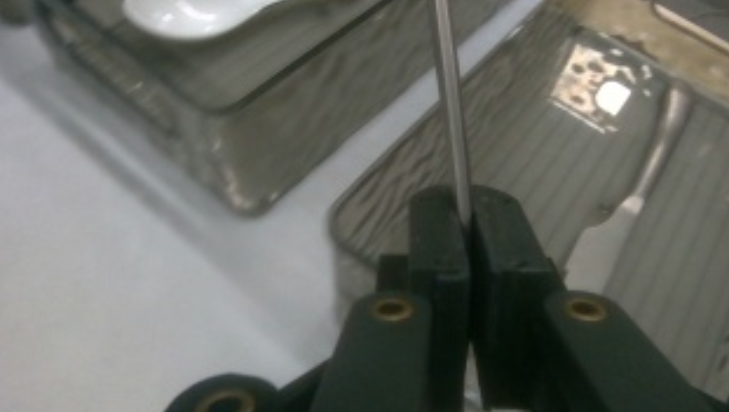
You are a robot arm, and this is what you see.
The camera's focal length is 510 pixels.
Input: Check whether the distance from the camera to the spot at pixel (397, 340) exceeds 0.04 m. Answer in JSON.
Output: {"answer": true}
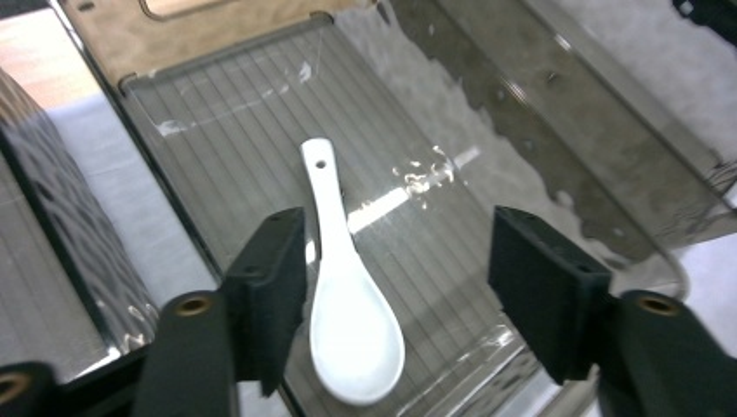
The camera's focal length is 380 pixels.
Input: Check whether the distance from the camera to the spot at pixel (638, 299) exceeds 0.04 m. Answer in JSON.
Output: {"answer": true}
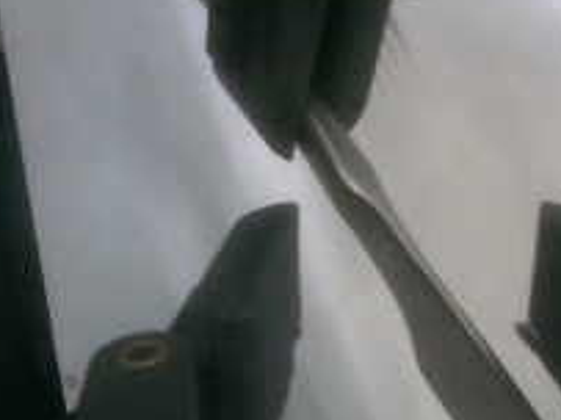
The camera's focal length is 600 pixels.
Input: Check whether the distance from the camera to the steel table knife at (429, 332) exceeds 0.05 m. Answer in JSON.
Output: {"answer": true}
